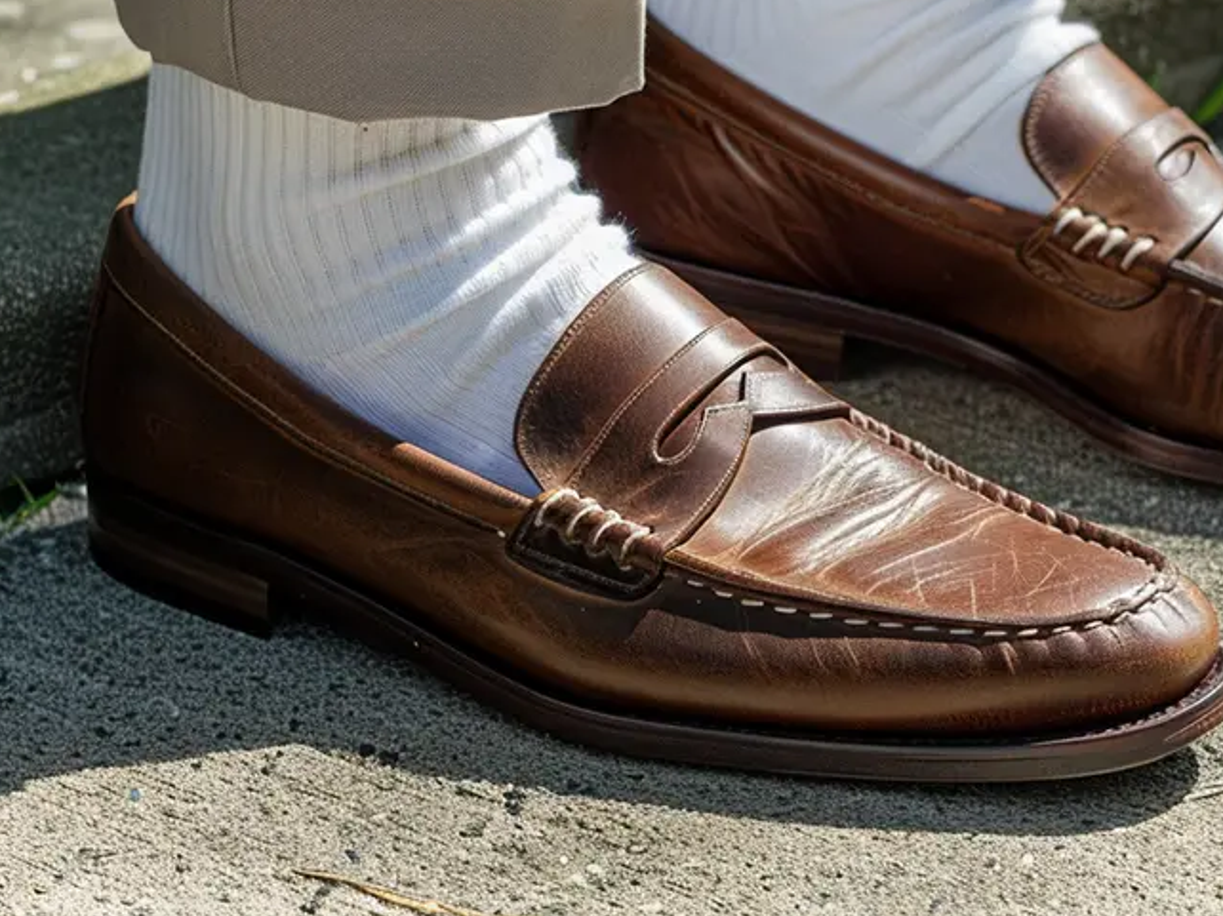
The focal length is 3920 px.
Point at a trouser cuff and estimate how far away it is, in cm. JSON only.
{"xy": [380, 27], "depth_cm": 89.7}
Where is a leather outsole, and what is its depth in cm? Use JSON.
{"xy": [372, 619], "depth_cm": 96.5}
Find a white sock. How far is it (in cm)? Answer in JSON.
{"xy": [380, 252], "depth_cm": 95.8}
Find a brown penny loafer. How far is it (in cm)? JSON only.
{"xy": [652, 549], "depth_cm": 92.8}
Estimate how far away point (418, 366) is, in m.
0.96
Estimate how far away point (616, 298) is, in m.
0.96
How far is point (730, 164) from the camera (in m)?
1.08
